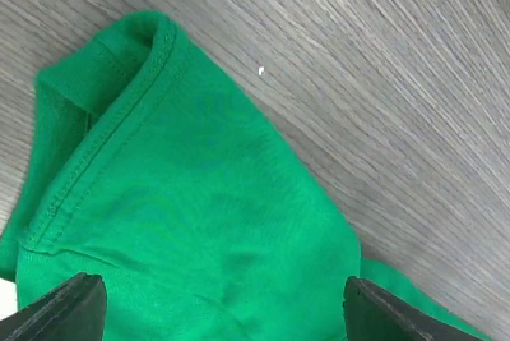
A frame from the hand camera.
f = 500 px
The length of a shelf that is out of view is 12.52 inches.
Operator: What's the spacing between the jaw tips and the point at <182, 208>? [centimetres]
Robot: about 4.8 centimeters
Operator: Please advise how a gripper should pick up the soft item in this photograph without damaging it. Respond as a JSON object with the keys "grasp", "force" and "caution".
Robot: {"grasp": "pinch a raised fold or a stitched edge between the two jaws", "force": "gentle but firm enough to prevent slipping", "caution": "lift slowly and avoid scraping the surface underneath"}
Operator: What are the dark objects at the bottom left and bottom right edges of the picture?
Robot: The gripper's fingers
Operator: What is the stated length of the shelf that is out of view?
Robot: 12.52 inches
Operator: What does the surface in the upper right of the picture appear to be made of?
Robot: Wood or wood-look material
